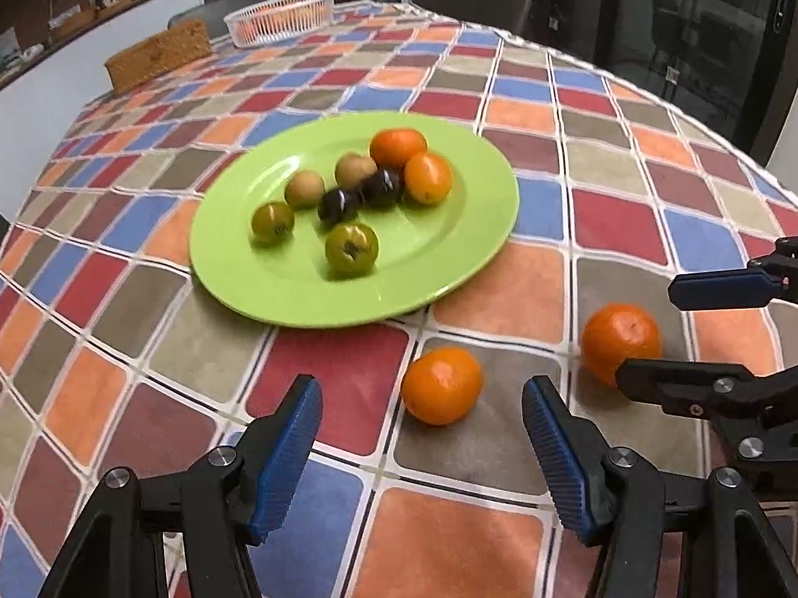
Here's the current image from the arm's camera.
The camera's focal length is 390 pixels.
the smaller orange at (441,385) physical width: 32 mm
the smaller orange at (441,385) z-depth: 147 mm
